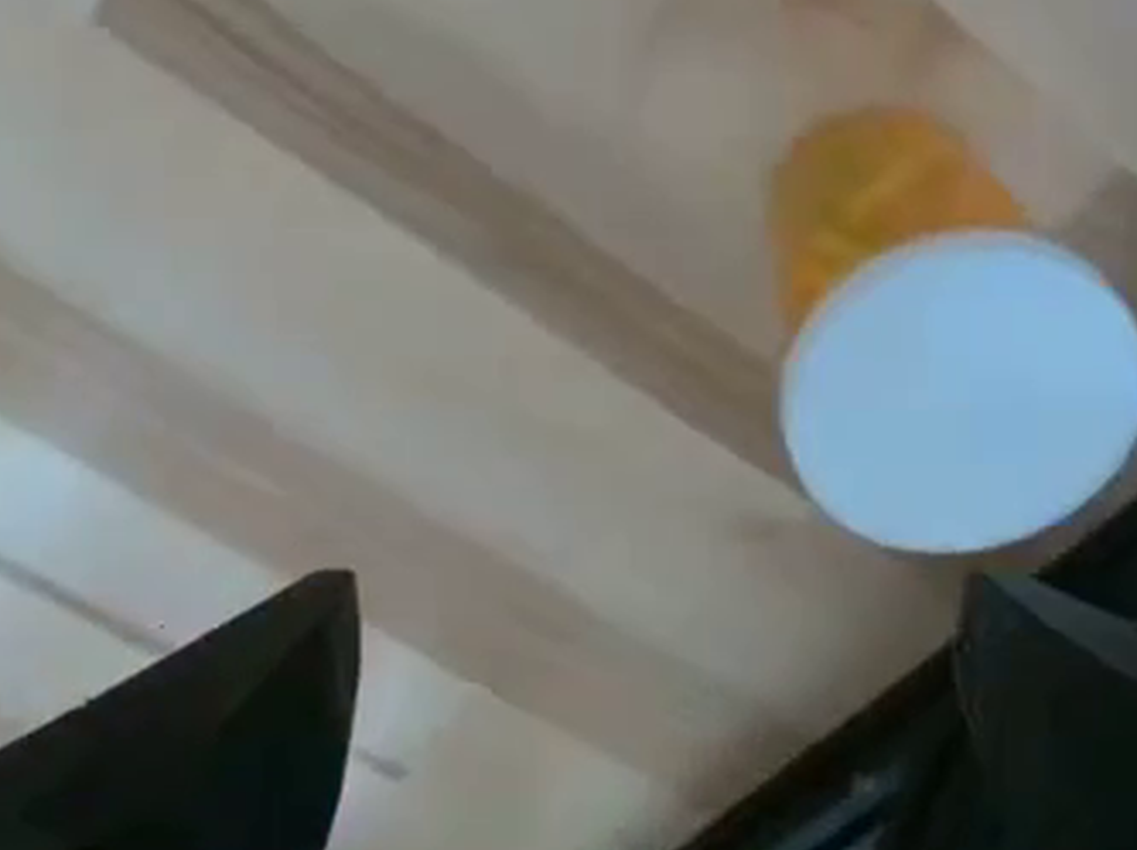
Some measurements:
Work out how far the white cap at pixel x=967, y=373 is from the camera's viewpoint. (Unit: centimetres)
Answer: roughly 14.2cm
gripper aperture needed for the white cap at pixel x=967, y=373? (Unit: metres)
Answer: roughly 0.046m
